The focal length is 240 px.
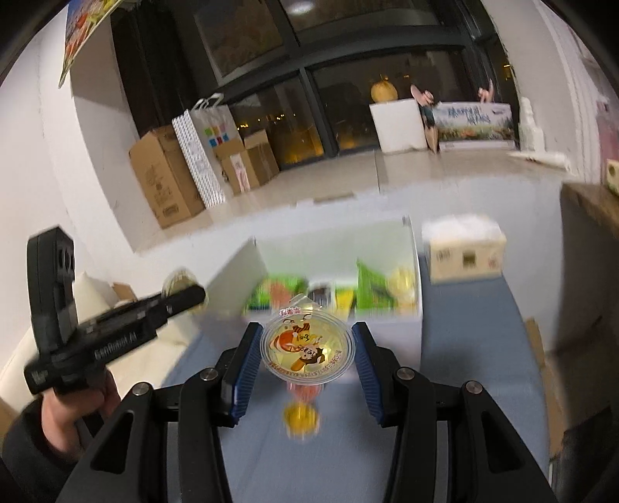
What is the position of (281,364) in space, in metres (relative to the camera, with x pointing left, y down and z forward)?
(0.012, 0.049, 0.113)

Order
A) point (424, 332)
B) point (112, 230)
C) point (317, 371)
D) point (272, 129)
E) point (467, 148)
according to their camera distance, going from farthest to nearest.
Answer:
point (272, 129) > point (112, 230) > point (467, 148) > point (424, 332) > point (317, 371)

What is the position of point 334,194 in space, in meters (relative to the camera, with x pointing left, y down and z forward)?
(-0.061, -0.154, 0.481)

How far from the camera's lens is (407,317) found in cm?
17.7

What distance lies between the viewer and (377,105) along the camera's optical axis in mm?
613

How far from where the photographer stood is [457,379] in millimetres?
212

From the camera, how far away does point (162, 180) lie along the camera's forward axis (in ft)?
2.485

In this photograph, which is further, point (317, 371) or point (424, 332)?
point (424, 332)

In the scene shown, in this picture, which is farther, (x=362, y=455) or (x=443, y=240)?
(x=443, y=240)

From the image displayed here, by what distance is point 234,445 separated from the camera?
0.225 meters

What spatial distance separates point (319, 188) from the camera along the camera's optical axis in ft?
1.845

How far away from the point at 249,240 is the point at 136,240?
68.6 centimetres

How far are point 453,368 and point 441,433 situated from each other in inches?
3.35

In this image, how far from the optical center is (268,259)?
0.459m

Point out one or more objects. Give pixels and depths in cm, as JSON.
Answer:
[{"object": "cartoon foil lid", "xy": [307, 346], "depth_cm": 11.2}, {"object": "cream carton", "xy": [466, 252], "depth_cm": 30.0}, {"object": "blue bench", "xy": [464, 367], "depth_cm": 22.0}]

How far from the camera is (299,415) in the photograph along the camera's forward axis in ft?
0.760

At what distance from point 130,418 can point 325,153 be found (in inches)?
40.70

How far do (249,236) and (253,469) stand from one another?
0.499 meters
